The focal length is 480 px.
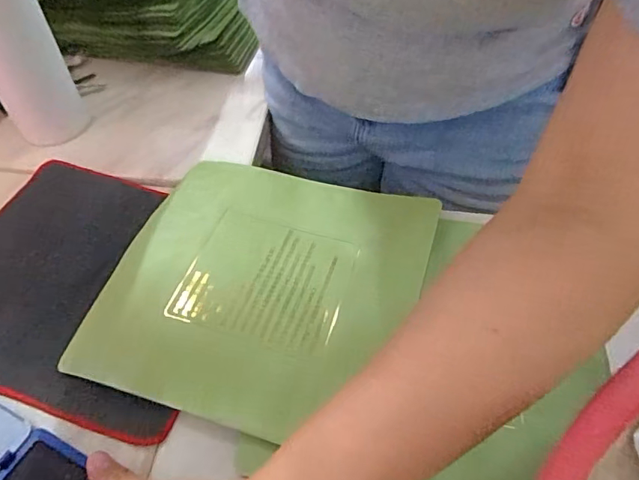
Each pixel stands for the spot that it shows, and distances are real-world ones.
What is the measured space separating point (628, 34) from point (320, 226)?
274 millimetres

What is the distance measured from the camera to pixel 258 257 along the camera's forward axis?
0.39 meters

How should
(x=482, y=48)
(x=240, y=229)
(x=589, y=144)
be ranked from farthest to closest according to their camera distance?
(x=240, y=229) > (x=482, y=48) > (x=589, y=144)

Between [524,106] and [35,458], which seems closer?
[35,458]

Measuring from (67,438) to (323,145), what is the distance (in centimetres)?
34.6

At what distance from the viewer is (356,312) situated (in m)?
0.35

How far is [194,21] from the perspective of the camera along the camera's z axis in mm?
541

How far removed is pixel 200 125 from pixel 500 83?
29.6cm

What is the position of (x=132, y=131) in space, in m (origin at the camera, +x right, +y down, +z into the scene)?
(-0.197, -0.114, 0.509)

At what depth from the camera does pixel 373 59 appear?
0.37 m

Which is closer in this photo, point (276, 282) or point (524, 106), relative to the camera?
point (276, 282)

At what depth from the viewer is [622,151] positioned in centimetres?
16.8

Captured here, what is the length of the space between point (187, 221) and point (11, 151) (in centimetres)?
22.8

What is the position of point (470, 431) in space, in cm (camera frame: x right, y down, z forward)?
(6.6, 8.4, 21.3)

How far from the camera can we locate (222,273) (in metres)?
0.38

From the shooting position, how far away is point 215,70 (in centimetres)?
56.4

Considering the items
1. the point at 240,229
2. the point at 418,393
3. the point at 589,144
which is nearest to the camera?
the point at 589,144

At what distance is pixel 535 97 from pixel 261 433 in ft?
1.14

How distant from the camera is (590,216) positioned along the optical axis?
0.17 metres

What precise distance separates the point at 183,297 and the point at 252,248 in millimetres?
69

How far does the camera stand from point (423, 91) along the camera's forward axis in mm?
391

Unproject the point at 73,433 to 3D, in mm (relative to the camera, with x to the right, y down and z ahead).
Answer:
(-161, 126, 316)

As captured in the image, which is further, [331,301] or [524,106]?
[524,106]
